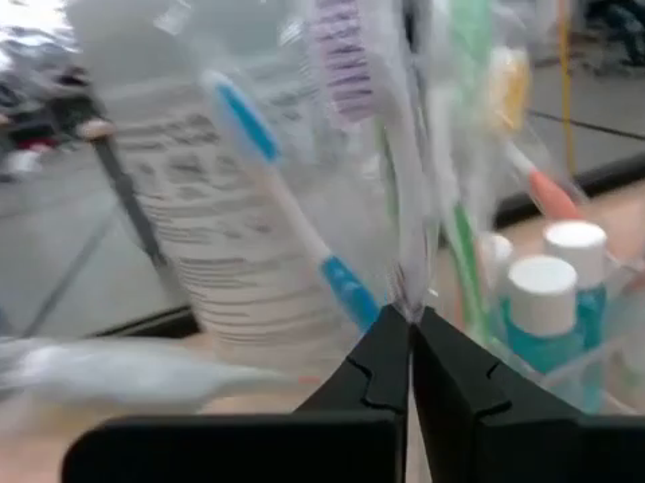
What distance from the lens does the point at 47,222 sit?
12.571 feet

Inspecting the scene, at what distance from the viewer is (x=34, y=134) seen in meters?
4.567

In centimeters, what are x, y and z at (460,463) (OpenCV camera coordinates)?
(2.1, 3.4, 6.4)

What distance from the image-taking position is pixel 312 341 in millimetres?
182

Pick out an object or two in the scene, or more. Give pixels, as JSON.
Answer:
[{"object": "toothbrush", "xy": [402, 201]}]

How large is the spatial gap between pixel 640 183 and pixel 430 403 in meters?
0.419

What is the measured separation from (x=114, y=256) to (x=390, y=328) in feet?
9.817

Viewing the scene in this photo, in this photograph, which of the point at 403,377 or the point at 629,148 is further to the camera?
the point at 629,148

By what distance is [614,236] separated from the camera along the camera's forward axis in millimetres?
319

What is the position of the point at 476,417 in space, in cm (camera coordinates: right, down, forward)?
(2.1, 2.4, 5.6)

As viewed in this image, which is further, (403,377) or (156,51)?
(156,51)

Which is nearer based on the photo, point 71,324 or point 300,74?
point 300,74

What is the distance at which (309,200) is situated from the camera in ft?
0.500

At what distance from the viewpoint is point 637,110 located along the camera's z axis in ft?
9.702

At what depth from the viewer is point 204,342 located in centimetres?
34.0

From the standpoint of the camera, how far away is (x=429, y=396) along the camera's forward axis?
0.267ft

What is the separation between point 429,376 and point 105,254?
3123mm

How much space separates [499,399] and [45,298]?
2887 mm
